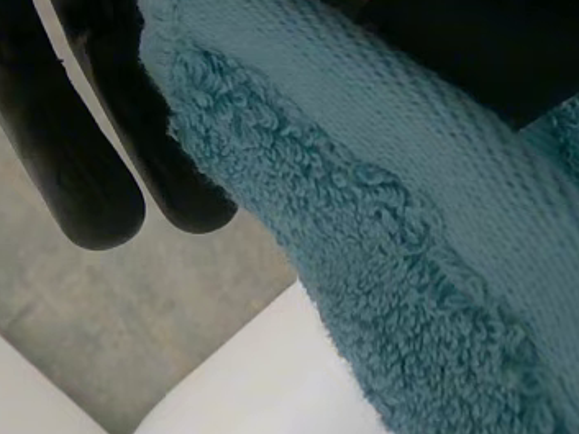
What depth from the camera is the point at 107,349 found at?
539mm

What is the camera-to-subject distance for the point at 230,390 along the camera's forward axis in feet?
1.519

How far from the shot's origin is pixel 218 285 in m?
0.542

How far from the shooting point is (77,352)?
1.759 feet

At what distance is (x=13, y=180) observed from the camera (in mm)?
504

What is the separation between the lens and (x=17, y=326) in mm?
525

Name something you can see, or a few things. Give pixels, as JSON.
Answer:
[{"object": "teal terry towel", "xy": [451, 316]}]

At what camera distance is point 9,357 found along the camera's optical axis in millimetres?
496

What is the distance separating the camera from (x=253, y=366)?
46.7 centimetres

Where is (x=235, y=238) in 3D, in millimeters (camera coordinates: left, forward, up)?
(46, 538, -18)
